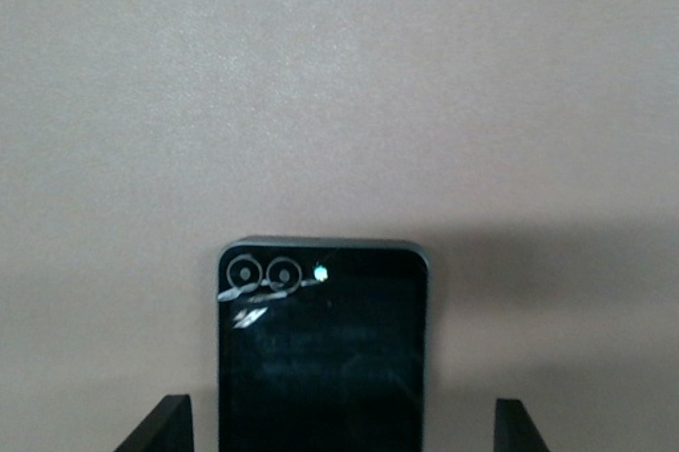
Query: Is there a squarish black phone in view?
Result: Yes
